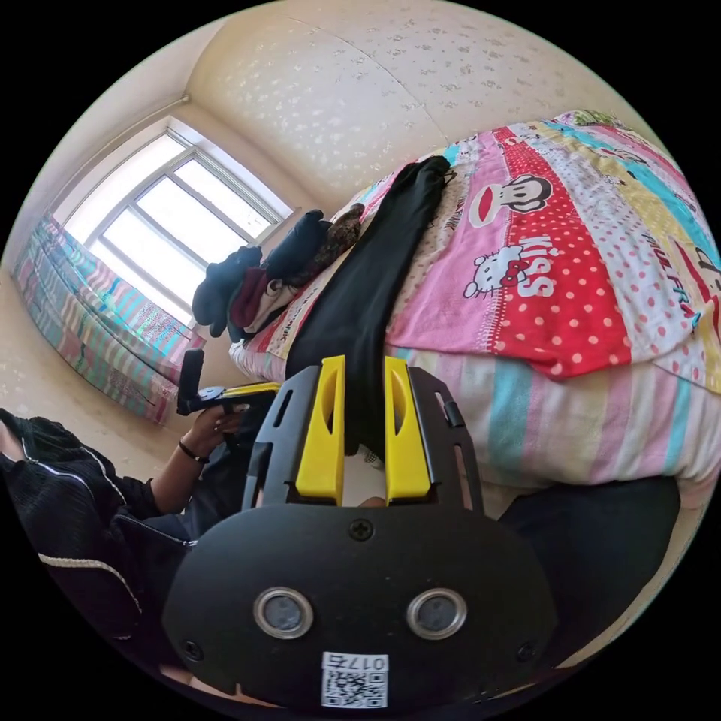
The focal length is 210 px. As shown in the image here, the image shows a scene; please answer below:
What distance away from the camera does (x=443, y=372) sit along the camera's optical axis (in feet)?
0.579

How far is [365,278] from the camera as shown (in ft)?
1.105

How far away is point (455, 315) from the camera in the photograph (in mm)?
194

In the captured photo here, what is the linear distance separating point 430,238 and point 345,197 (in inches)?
69.69

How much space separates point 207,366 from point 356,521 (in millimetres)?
1559

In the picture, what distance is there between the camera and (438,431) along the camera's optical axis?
0.076 meters

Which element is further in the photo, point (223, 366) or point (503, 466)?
point (223, 366)

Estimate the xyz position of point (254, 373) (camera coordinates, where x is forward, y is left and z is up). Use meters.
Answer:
(0.653, 0.352, -0.017)

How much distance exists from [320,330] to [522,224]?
0.338m

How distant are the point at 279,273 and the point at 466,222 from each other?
0.564 m

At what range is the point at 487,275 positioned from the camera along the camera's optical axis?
18.7cm

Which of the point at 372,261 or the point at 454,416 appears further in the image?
the point at 372,261

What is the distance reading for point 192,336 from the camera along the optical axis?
1.114 meters

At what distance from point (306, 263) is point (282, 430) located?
66.7 cm

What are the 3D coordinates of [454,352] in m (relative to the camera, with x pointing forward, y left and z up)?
(0.171, -0.081, 0.014)

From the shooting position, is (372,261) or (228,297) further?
(228,297)

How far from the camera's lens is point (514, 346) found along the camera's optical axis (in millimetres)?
127

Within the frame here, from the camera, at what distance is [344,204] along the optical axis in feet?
5.188

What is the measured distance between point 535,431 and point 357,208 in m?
0.766

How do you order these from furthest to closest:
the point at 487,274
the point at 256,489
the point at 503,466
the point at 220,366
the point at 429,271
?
the point at 220,366, the point at 429,271, the point at 487,274, the point at 503,466, the point at 256,489

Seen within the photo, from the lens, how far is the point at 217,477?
0.325 meters

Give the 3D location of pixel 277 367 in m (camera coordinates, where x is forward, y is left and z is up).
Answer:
(0.458, 0.189, 0.002)

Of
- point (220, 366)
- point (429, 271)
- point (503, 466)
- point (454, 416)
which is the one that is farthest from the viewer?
point (220, 366)
